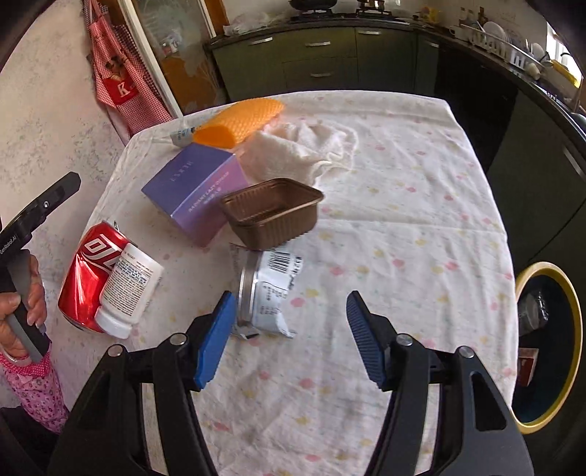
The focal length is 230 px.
> The bench at 403,176 is how far from the camera? A rough figure will do.
I'd estimate 204 millimeters.
> which one closer to camera, the labelled jar at 267,289 or the surface at 192,347?
The surface at 192,347, by the look of it.
> Which lies at the greater depth: the surface at 275,349 or the surface at 245,157?
My answer is the surface at 245,157.
